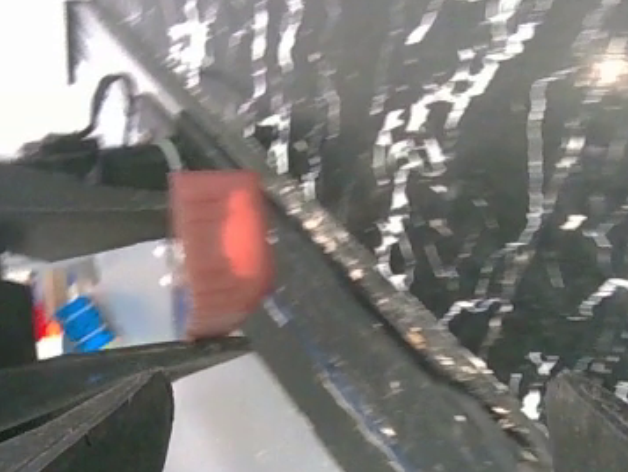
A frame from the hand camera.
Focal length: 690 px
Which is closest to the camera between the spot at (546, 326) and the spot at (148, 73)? the spot at (546, 326)
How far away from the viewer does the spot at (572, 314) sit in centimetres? about 27.0 centimetres
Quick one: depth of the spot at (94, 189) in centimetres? about 21.3 centimetres
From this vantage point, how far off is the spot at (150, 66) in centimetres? about 61.6 centimetres
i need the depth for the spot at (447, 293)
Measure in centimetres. about 33.3 centimetres
